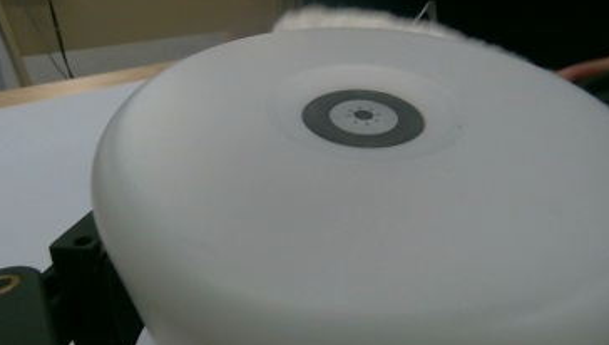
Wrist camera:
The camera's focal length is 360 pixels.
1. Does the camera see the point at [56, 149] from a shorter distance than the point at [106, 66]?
yes
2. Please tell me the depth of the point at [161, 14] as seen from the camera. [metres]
about 1.50 metres
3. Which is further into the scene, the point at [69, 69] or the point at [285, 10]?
the point at [285, 10]
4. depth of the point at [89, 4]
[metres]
about 1.34 metres
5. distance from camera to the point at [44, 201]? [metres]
about 0.24 metres
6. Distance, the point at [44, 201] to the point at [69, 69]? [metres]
about 1.45 metres
